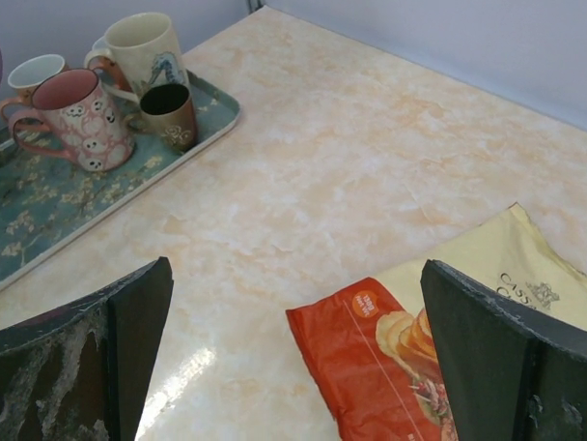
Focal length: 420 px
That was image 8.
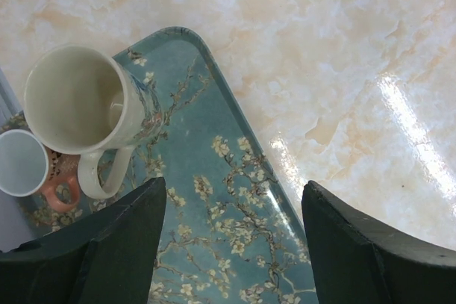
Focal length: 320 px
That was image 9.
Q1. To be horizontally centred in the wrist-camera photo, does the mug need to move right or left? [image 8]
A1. right

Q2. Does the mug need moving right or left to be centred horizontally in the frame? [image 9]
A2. right

